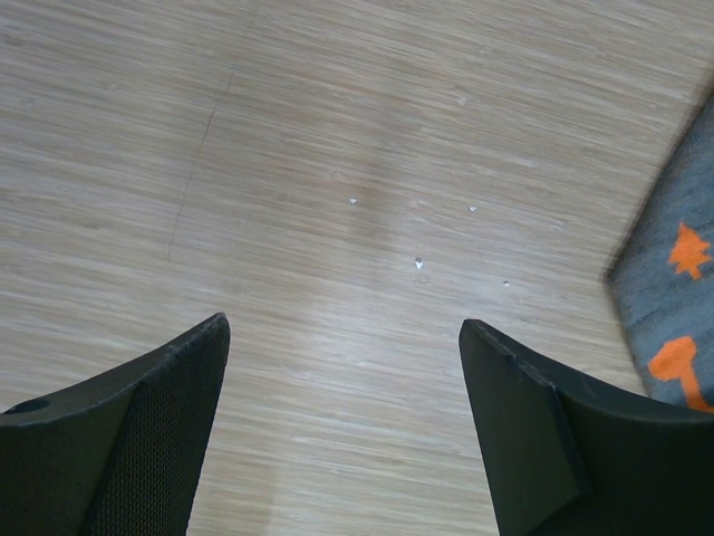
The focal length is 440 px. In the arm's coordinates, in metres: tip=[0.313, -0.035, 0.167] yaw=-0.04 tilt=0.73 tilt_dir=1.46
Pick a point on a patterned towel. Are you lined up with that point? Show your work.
Patterned towel: at (675, 302)
Going straight down, the gripper lands at: (336, 263)
Error right in the image ≈ 0.251 m
Error up in the image ≈ -0.030 m
Image right, in the arm's axes = (cos(yaw), sin(yaw)) = (cos(-0.04), sin(-0.04)) = (0.999, -0.040)
Image up, in the arm's axes = (-sin(yaw), cos(yaw)) = (0.040, 0.999)
Move = error right × image right + error up × image up = 0.251 × (0.999, -0.040) + (-0.030) × (0.040, 0.999) = (0.250, -0.040) m
New position = tip + move = (0.313, -0.035) + (0.250, -0.040) = (0.563, -0.075) m
Length of the move = √(0.250² + (-0.040)²) = 0.253 m
Lined up (within 0.02 m)? 0.253 ≥ 0.02, so no
